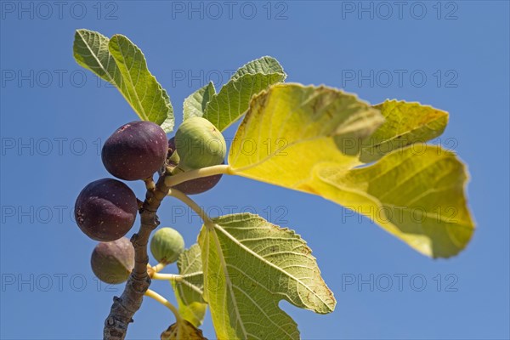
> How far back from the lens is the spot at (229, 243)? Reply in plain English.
Looks like 57.8 cm.
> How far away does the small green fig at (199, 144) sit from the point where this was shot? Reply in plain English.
Its depth is about 52.0 cm.
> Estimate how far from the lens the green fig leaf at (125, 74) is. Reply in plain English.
I'd say 58.8 cm.
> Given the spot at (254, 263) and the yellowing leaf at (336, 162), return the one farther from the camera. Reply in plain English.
Looks like the spot at (254, 263).
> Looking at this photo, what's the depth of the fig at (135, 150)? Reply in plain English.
Maybe 50.9 cm.
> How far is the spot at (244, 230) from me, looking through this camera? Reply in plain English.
57.4 cm, roughly.
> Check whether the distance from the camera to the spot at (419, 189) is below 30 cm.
nope
